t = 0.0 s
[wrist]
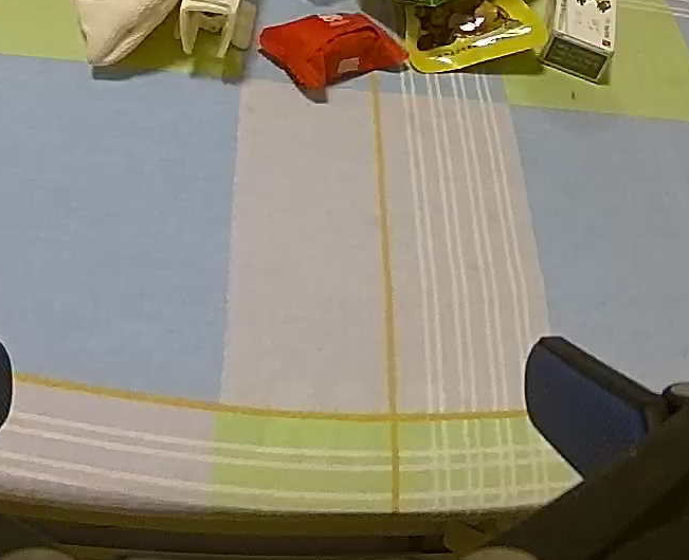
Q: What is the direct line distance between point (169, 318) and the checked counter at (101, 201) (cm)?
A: 6.6
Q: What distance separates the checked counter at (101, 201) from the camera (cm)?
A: 34.3
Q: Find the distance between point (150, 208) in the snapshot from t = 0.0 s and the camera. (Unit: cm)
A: 34.6
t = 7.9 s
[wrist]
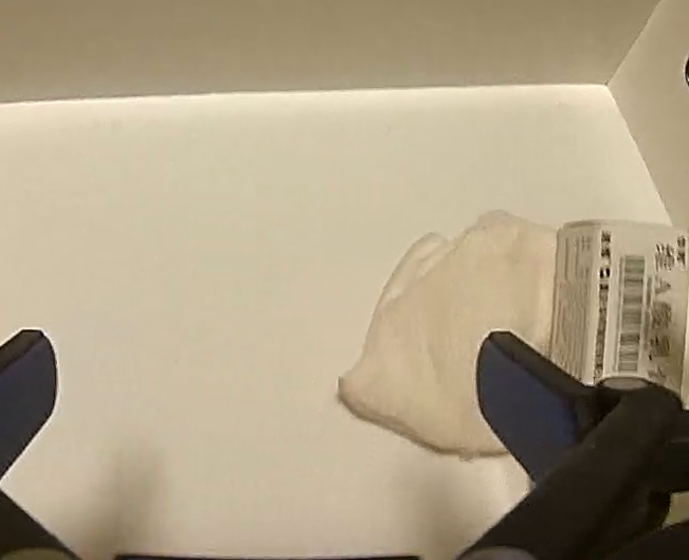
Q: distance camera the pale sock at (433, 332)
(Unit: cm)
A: 26.5
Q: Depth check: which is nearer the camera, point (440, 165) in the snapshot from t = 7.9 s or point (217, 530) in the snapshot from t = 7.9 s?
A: point (217, 530) in the snapshot from t = 7.9 s
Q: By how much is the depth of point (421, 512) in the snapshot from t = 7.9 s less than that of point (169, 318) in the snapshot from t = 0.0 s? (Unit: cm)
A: 5.5
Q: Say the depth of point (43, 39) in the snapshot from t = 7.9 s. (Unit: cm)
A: 27.8
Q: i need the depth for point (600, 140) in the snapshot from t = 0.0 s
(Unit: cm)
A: 41.9
